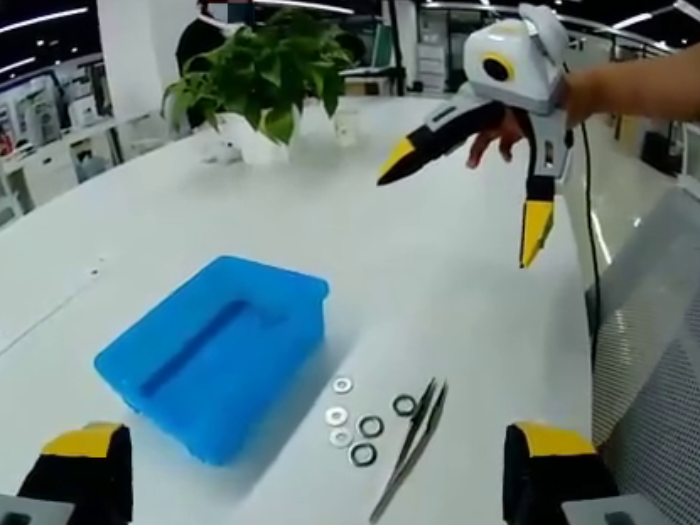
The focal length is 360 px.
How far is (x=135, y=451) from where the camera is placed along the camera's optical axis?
0.200m

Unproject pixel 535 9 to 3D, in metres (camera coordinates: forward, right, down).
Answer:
(0.197, 0.150, -0.195)

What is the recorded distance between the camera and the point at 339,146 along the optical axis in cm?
84.5

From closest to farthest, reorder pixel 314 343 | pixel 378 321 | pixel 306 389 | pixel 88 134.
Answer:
1. pixel 306 389
2. pixel 314 343
3. pixel 378 321
4. pixel 88 134

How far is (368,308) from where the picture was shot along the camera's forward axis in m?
0.341

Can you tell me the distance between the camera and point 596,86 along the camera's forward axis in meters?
0.236

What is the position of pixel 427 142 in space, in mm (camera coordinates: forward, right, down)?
(293, 69, -103)

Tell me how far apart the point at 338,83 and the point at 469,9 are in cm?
633.7

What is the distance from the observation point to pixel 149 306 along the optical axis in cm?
34.6

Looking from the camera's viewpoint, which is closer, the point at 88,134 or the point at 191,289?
the point at 191,289

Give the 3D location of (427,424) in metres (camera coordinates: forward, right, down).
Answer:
(0.230, 0.057, 0.114)

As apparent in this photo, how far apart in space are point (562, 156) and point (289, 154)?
63.6 cm

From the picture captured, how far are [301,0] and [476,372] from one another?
6.285 m

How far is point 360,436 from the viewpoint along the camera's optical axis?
225 millimetres

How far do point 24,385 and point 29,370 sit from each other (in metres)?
0.023

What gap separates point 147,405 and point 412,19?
705.2cm

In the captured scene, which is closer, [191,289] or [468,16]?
[191,289]

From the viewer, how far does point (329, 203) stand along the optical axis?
54.9cm

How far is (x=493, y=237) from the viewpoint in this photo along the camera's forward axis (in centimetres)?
44.9

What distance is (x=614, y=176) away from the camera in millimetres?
2860

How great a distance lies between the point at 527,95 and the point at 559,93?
34 mm

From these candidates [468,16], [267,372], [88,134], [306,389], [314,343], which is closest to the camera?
[267,372]

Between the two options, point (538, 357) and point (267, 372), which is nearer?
point (267, 372)
